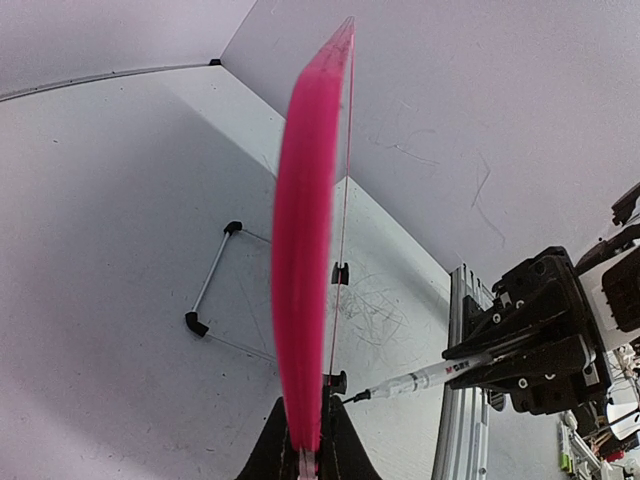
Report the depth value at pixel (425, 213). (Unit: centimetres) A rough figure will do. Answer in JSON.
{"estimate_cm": 72}
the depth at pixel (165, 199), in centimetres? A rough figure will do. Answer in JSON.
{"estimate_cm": 37}
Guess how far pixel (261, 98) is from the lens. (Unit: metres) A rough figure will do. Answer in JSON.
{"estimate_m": 0.73}
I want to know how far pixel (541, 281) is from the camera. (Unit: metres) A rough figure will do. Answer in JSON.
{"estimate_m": 0.18}
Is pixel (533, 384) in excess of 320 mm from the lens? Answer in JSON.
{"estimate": false}
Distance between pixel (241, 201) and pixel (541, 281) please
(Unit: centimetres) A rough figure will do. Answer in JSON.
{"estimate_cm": 37}
